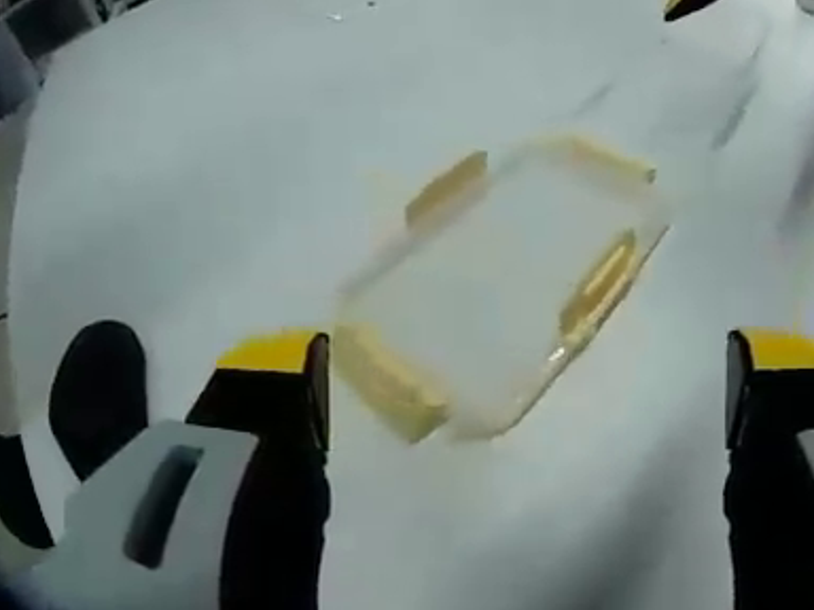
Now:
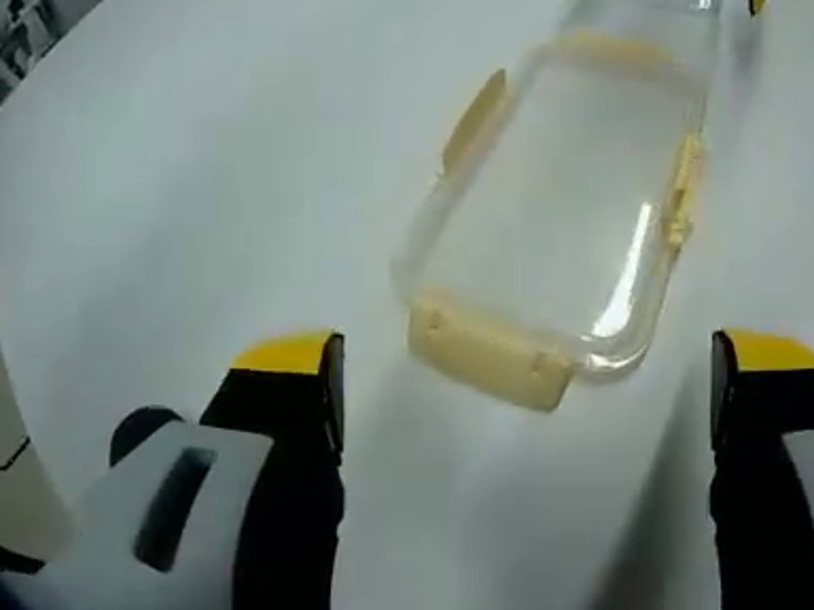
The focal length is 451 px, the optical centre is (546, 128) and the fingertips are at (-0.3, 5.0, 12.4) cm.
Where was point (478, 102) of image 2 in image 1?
[454, 172]
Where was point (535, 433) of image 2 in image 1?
[405, 459]
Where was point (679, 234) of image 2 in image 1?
[581, 334]
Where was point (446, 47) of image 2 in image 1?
[458, 118]
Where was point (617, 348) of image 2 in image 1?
[492, 414]
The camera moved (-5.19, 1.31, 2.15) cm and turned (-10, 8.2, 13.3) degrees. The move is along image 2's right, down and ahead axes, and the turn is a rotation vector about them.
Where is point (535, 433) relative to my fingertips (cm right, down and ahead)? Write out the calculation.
Match in image 1: (405, 459)
Lens distortion: too large to triangulate
Estimated depth ≈ 13.3 cm
Right of the camera ≈ -0.4 cm
Down from the camera ≈ 10.8 cm
From the fingertips = (right, down, depth) − fingertips = (-0.4, 10.8, 13.3) − (-0.3, 5.0, 12.4) = (-0.1, 5.8, 0.9) cm
Between the fingers? no
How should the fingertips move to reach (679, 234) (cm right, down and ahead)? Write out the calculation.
Match in image 1: (581, 334)
Lens distortion: noticeable, but triangulation still works here
With the camera's turn undone = (581, 334) rotated by (10, -8.2, -13.3) degrees = (551, 239)
Shift in x = 551 − 679 = -128 px
Pixels from centre = 551 − 546 = 5 px
Depth = (focal length × move right − pixels from centre × move ahead) ÷ shift = (451 × (-5.19) − 5 × 2.15) ÷ (-128) = (-2340.69 − 10.75) ÷ (-128) = -2351.44 ÷ (-128) = 18.4 cm
Right of the camera ≈ 5.7 cm
Down from the camera ≈ 4.6 cm
From the fingertips = (right, down, depth) − fingertips = (5.7, 4.6, 18.4) − (-0.3, 5.0, 12.4) = (6.0, -0.4, 6.0) cm
Between the fingers? no
